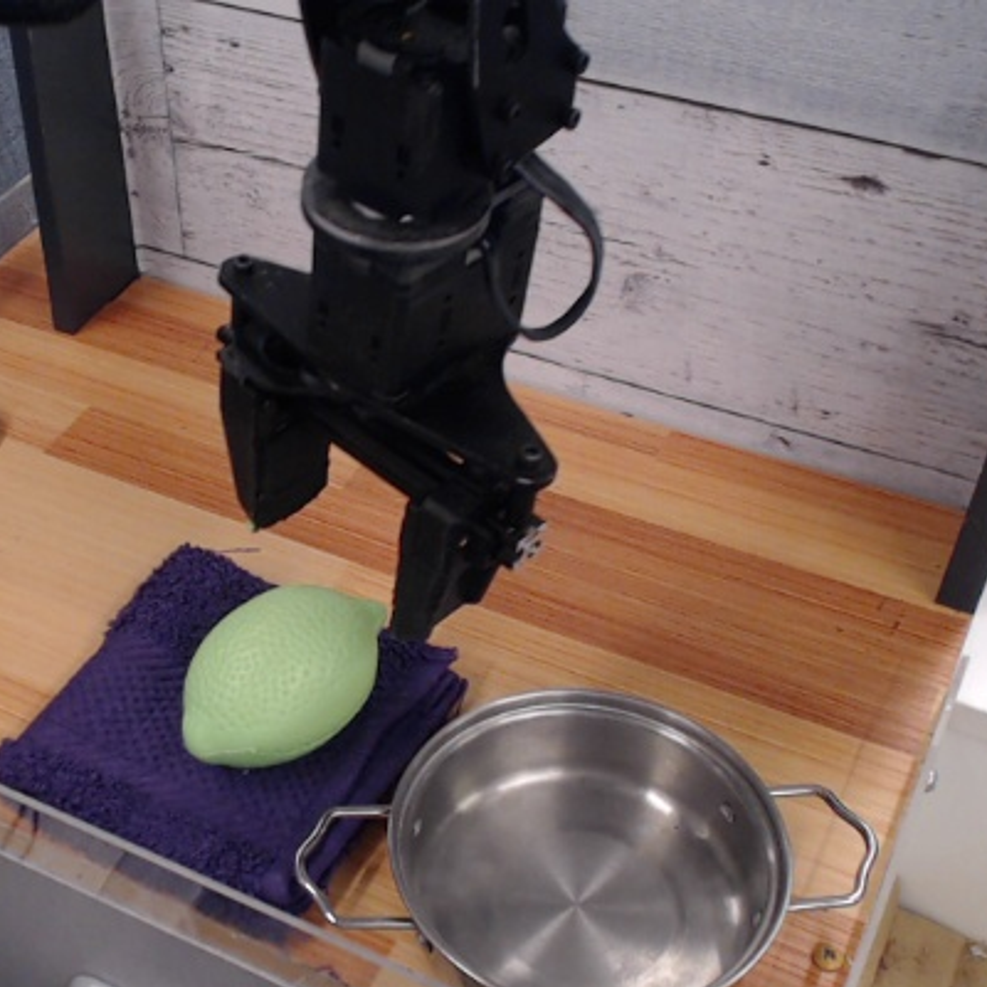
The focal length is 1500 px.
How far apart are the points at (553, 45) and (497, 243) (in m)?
0.047
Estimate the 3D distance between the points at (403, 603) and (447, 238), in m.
0.095
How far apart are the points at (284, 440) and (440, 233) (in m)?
0.096
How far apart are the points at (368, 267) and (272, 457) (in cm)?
8.1
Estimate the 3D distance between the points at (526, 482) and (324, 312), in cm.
5.9
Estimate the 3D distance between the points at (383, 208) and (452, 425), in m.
0.051
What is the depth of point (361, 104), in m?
0.292
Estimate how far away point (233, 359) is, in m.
0.366
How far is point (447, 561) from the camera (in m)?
0.340
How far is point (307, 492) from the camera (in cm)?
40.6
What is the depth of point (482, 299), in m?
0.335
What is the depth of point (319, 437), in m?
0.395
